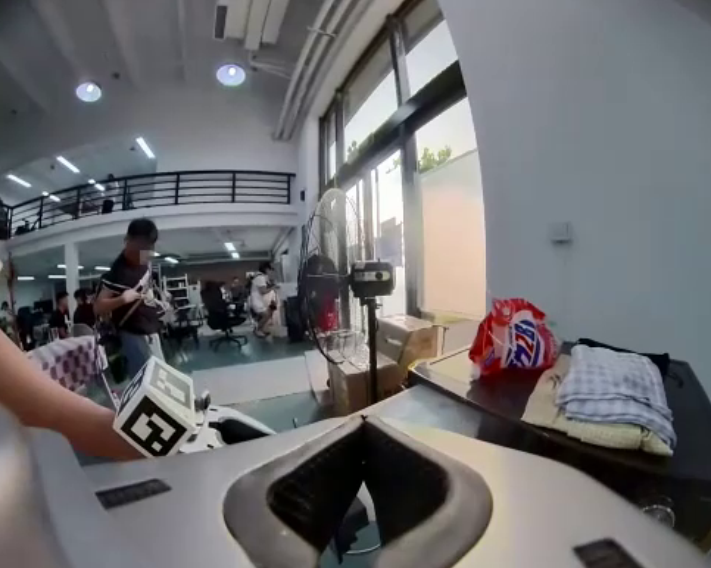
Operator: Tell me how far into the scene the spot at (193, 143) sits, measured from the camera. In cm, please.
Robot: The spot at (193, 143) sits about 414.2 cm away.
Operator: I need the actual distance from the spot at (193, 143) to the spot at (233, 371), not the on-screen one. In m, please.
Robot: I get 5.148 m.
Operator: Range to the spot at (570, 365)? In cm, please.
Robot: 27.9 cm from the camera.
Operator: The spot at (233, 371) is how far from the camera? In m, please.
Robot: The spot at (233, 371) sits about 2.474 m away.
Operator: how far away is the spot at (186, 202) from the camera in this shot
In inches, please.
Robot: Around 164.5 in.
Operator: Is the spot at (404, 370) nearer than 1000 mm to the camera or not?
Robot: No
